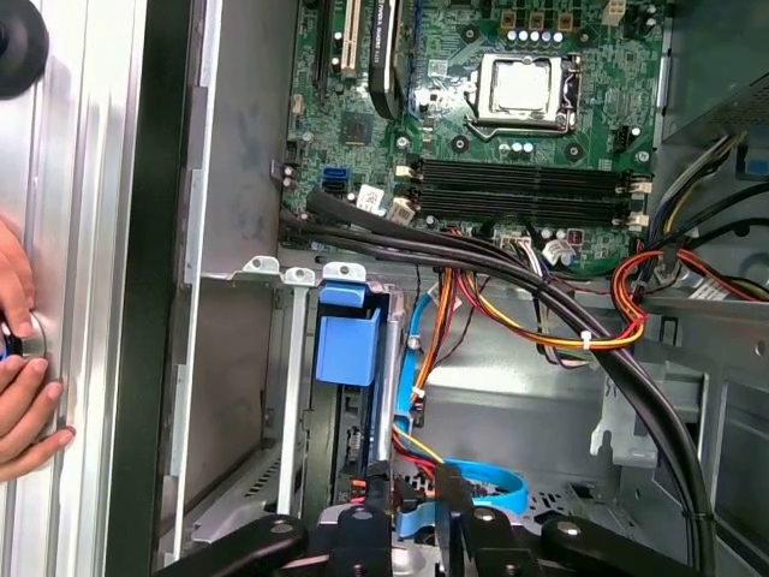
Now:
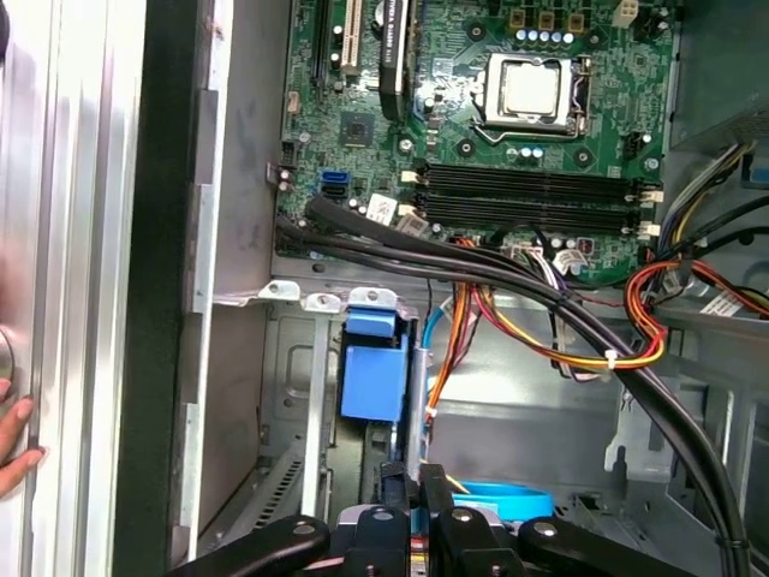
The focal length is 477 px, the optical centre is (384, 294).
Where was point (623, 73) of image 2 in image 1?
[613, 70]
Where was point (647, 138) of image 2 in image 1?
[636, 132]
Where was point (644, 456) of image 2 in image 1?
[630, 441]
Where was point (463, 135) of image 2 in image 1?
[456, 132]
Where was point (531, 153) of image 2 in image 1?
[522, 148]
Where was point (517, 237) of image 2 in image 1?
[509, 229]
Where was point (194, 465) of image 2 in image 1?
[183, 421]
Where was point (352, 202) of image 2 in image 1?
[350, 196]
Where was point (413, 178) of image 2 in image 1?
[407, 172]
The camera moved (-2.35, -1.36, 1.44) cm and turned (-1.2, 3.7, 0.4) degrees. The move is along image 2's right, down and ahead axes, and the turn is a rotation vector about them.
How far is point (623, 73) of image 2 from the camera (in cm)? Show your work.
In image 1: (613, 70)
Lens distortion: small
With the camera's turn undone = (613, 70) rotated by (1.2, -3.7, -0.4) degrees = (577, 63)
Disparity in x = 577 − 623 = -46 px
Pixels from centre = 577 − 384 = 193 px
Depth = (focal length × move right − pixels from centre × move ahead) / disparity = (477 × (-2.35) − 193 × 1.44) / (-46) = (-1120.95 − 277.92) / (-46) = -1398.87 / (-46) = 30.4 cm
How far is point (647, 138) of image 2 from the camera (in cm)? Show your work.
In image 1: (636, 132)
Lens distortion: small
With the camera's turn undone = (636, 132) rotated by (1.2, -3.7, -0.4) degrees = (598, 124)
Disparity in x = 598 − 647 = -49 px
Pixels from centre = 598 − 384 = 214 px
Depth = (focal length × move right − pixels from centre × move ahead) / disparity = (477 × (-2.35) − 214 × 1.44) / (-49) = (-1120.95 − 308.16) / (-49) = -1429.11 / (-49) = 29.2 cm
